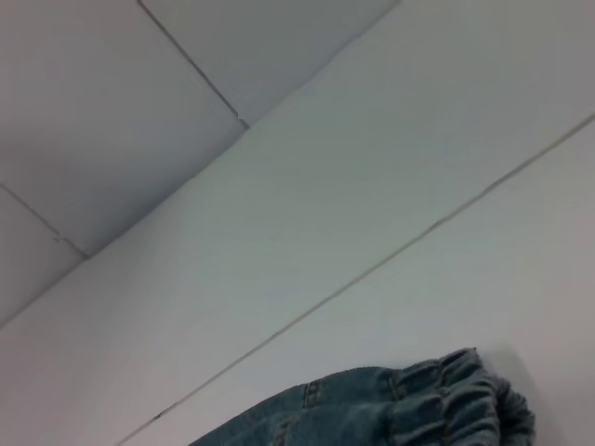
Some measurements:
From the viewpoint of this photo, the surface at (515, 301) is 11.2 inches away.
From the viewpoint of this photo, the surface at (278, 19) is 32.7 inches away.
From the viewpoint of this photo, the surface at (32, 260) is 39.7 inches away.
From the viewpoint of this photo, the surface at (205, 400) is 16.0 inches away.
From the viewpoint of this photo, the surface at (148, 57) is 33.4 inches away.
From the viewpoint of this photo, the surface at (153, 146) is 36.1 inches away.
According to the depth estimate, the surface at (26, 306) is 41.3 inches from the camera.
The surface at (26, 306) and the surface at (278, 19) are 27.2 inches apart.
